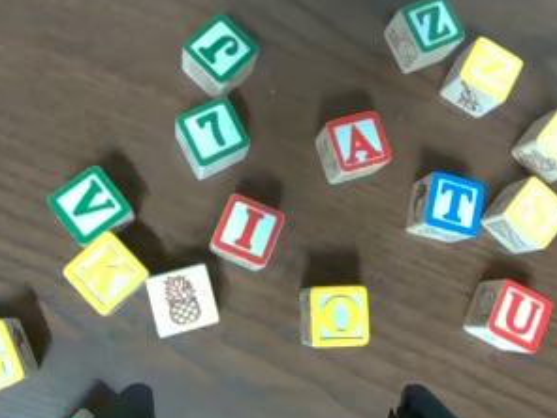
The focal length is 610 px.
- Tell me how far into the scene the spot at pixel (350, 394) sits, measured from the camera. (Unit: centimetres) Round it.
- Approx. 33 cm
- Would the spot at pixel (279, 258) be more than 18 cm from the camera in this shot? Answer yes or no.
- Yes
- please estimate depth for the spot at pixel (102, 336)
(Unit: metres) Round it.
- Approx. 0.32 m
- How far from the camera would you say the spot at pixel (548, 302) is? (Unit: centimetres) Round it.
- Approx. 33 cm
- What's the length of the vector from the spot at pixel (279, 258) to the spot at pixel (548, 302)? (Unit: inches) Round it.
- Approx. 6 in
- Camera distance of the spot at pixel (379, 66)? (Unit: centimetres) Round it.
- Approx. 37 cm
